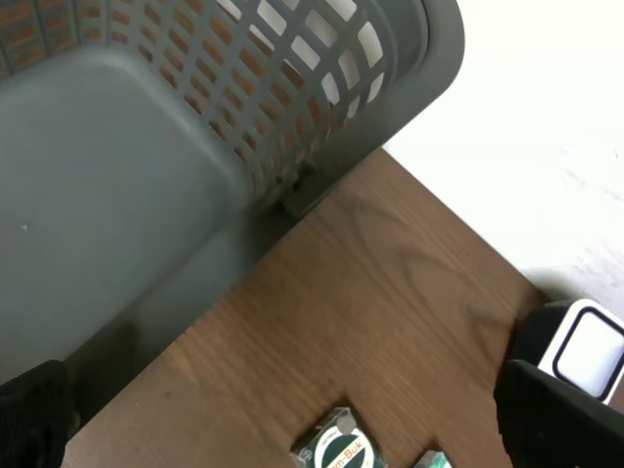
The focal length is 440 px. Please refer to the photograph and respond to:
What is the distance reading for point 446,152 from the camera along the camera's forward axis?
0.52m

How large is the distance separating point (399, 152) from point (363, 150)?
397 mm

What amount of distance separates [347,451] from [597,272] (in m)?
0.35

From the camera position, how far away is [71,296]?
33.1 centimetres

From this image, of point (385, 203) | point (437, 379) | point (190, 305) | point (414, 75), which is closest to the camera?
point (190, 305)

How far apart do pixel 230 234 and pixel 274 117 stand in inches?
9.16

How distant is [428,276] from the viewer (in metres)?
0.52

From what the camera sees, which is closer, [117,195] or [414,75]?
[414,75]

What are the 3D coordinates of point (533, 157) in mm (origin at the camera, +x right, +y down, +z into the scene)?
(225, -78, 462)

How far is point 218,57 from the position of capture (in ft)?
1.15

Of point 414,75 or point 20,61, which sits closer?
point 414,75

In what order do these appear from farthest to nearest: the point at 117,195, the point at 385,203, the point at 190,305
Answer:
the point at 385,203, the point at 117,195, the point at 190,305

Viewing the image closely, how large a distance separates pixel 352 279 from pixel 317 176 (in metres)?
0.33

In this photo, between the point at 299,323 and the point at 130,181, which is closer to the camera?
the point at 130,181

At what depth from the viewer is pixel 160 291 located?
5.04 inches

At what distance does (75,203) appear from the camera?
351 millimetres

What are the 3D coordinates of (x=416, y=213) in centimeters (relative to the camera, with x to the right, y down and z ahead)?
(12.6, -2.6, 54.7)

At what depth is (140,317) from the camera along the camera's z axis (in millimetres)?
123

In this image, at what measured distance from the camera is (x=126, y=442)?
0.35 m

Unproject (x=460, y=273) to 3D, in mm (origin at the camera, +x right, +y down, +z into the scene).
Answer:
(178, 48, 542)

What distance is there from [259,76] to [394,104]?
180 millimetres

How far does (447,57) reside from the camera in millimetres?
213

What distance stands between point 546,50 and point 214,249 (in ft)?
1.23
